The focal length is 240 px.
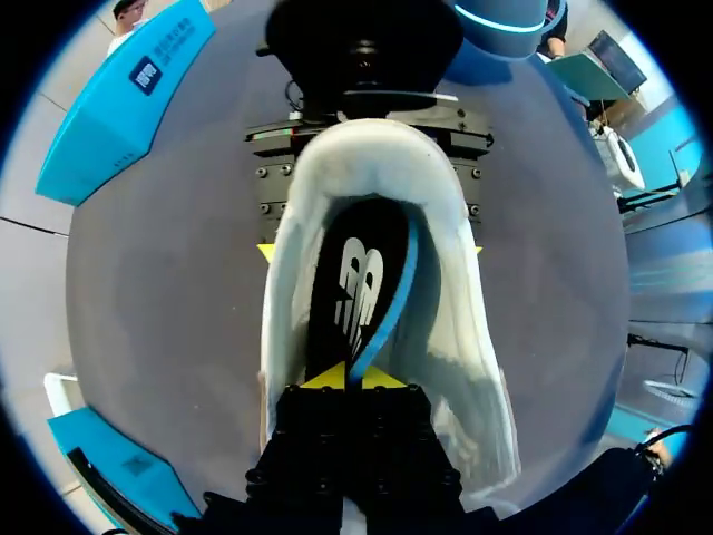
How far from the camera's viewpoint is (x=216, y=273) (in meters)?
0.170

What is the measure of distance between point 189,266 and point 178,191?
8.4cm

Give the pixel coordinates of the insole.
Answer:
(357, 290)

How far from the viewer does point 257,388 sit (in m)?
0.163

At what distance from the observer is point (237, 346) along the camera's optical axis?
0.543 feet

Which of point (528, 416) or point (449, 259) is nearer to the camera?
point (449, 259)

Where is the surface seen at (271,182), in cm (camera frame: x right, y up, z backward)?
(-4.4, 4.8, -11.3)

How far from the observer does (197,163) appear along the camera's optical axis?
18.0cm

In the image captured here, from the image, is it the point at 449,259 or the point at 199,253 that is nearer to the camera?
the point at 449,259

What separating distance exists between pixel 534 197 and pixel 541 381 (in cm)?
17.6

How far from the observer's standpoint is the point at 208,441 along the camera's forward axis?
15.7 cm

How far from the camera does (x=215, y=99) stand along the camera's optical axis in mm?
188

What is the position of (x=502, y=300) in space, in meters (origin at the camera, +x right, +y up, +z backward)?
(0.119, -0.022, -0.162)

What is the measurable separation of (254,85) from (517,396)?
1.373 ft

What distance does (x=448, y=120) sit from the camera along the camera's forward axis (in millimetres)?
89

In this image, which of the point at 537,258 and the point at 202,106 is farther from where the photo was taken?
the point at 202,106

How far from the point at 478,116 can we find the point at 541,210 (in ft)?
0.463

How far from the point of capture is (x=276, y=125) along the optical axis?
105 mm
